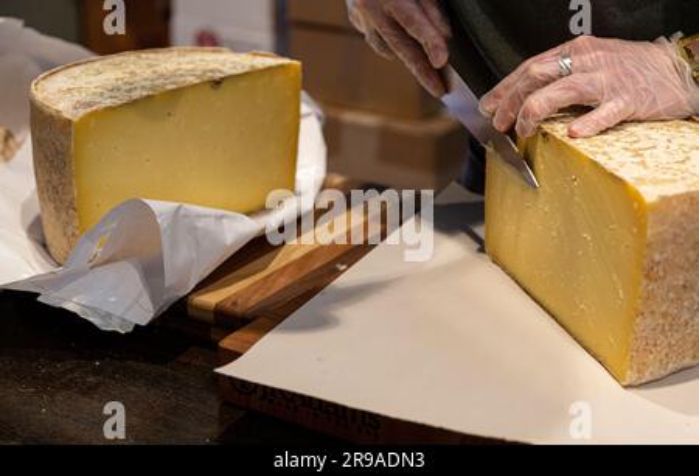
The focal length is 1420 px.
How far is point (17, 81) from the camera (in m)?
1.448
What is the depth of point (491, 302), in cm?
121.9
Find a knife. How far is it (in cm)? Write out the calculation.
Pixel: (483, 125)
Edges: (445, 69), (536, 187)
Apparent span = sqrt((536 - 445)^2 + (187 - 69)^2) = 149 px
Physical span ≈ 13.5 cm
Depth = focal length * physical span / apparent span = 1420 * 13.5 / 149 = 128.7 cm
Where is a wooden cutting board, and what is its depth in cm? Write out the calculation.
Pixel: (271, 277)
Edges: (180, 327), (365, 223)
Apparent span = sqrt((365 - 180)^2 + (327 - 223)^2) = 212 px
Physical span ≈ 18.6 cm
Depth = focal length * physical span / apparent span = 1420 * 18.6 / 212 = 124.6 cm
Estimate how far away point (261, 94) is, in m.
1.372
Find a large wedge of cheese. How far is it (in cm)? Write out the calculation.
Pixel: (162, 133)
Edges: (34, 157), (299, 108)
Apparent span = sqrt((299 - 34)^2 + (157 - 108)^2) = 269 px
Physical span ≈ 25.0 cm
Depth = focal length * physical span / apparent span = 1420 * 25.0 / 269 = 132.0 cm
